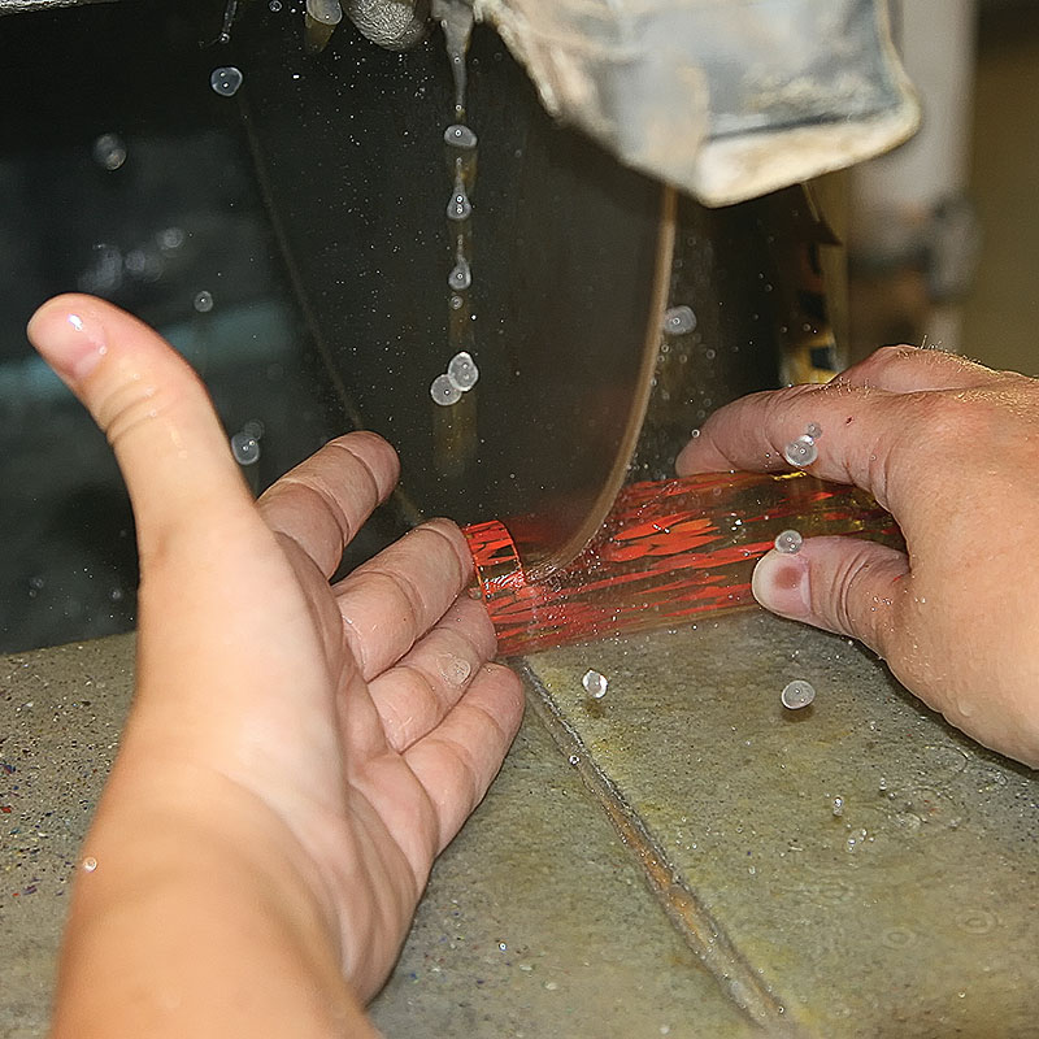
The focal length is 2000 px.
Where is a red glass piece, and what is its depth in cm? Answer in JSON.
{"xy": [664, 555], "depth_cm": 61.2}
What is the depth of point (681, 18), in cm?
39.9
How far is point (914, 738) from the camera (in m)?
0.546
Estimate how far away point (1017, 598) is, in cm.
49.0
